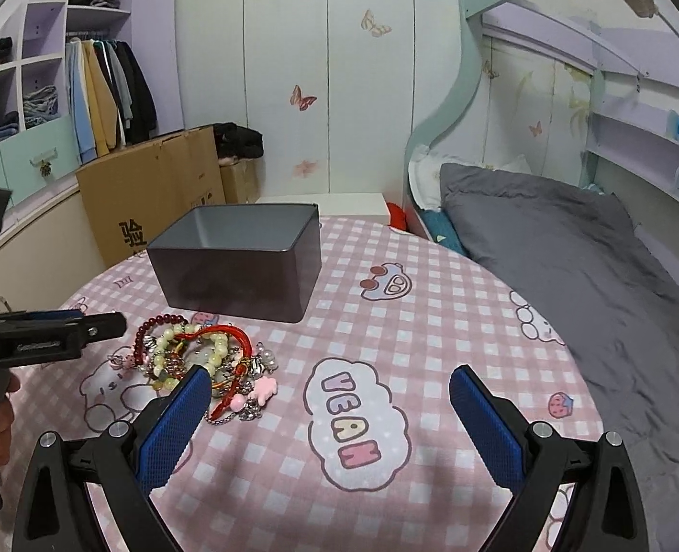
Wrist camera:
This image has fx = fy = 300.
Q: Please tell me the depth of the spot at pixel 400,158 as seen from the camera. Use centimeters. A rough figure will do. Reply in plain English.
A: Measured from the camera, the spot at pixel 400,158 is 135 cm away.
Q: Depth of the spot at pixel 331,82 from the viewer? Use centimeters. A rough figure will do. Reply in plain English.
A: In camera coordinates, the spot at pixel 331,82 has a depth of 115 cm.
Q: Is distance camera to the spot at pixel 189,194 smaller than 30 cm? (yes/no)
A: no
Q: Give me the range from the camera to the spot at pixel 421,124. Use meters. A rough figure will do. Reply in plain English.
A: The spot at pixel 421,124 appears at a camera distance of 1.23 m.
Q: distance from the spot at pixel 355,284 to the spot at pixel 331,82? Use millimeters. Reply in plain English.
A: distance from the spot at pixel 355,284 to the spot at pixel 331,82 is roughly 1241 mm
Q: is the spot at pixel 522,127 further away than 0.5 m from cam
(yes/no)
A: yes
